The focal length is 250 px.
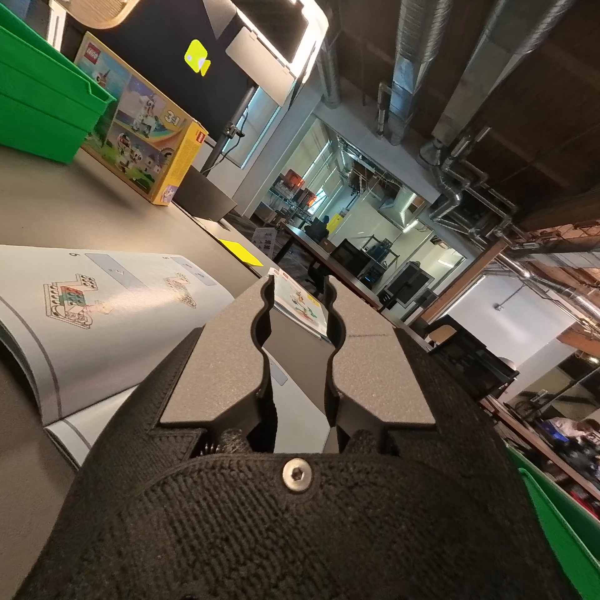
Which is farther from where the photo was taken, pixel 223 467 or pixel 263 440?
pixel 263 440

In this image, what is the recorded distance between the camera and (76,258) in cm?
18.2

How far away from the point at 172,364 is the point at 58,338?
0.090 m

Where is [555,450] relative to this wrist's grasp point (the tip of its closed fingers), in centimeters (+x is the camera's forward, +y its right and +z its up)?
(220.9, 240.1, -142.3)

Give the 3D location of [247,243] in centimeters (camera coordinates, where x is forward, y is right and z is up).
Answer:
(60.2, -12.6, 13.4)

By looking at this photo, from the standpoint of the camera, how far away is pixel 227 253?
0.455 meters

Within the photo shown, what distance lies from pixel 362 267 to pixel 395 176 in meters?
2.486

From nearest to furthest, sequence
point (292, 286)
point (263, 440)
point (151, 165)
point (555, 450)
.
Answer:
point (263, 440)
point (151, 165)
point (292, 286)
point (555, 450)

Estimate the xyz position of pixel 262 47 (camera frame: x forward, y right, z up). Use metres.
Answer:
(0.632, -0.094, 0.635)

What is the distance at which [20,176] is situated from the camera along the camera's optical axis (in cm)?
24.2

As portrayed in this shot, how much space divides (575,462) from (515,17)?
11.827 feet

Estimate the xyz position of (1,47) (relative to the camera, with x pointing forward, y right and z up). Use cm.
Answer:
(21.1, -25.0, 21.2)

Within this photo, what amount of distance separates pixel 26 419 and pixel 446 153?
5098 mm

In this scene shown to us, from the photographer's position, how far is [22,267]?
0.485 ft

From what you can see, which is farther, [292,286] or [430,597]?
[292,286]

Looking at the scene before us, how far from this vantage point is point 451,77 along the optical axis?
10.368 ft

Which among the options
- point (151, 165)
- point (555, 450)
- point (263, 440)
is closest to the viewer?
point (263, 440)

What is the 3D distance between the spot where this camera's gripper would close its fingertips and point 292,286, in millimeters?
372

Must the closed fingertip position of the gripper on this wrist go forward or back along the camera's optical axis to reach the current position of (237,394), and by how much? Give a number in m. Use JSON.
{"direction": "back", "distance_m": 0.083}

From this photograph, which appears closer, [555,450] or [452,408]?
[452,408]

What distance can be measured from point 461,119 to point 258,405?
404.8cm

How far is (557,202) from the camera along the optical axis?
3.384m

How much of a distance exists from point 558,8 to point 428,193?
299.4 centimetres

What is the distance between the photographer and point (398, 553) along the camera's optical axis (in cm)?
4.1

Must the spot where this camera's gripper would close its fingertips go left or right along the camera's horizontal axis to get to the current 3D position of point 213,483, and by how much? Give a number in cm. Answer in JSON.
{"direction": "left", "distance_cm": 1.7}

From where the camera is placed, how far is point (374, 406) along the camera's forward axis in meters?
0.067

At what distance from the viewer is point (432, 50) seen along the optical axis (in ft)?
7.951
